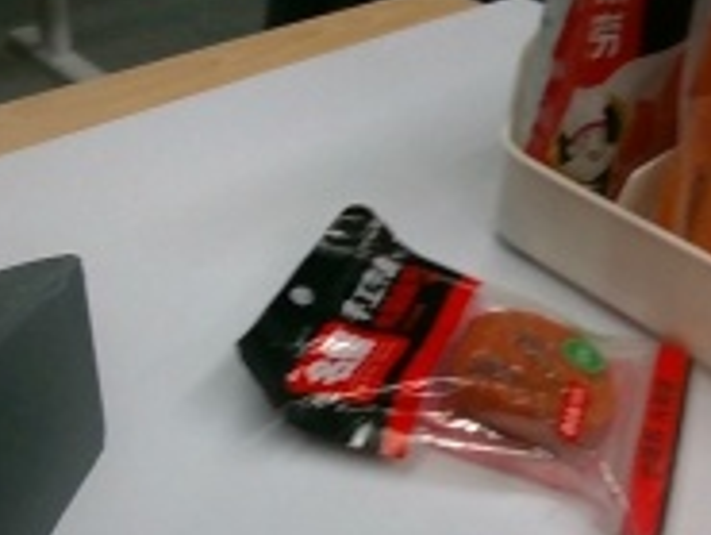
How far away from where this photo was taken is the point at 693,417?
1.014ft

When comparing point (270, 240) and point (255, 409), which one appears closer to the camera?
point (255, 409)

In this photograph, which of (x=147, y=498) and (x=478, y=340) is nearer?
(x=147, y=498)

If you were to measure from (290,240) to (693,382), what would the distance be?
179mm

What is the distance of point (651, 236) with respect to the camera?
316 mm

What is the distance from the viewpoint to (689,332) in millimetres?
323

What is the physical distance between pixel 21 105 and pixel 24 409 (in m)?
0.421

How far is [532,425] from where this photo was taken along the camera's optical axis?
269 millimetres

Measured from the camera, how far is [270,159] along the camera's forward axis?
1.384 ft

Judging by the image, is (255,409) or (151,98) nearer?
(255,409)

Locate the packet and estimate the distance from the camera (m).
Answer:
(459,371), 0.285 m

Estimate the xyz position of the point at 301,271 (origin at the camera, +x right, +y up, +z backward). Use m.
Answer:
(-0.020, -0.002, -0.326)

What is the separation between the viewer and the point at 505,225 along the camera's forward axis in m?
0.375

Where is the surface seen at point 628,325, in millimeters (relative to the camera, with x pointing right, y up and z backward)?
(116, -25, -347)

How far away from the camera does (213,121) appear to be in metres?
0.445

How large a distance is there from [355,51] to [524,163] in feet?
0.725

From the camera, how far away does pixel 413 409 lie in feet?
0.899

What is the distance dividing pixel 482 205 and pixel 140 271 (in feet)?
0.549
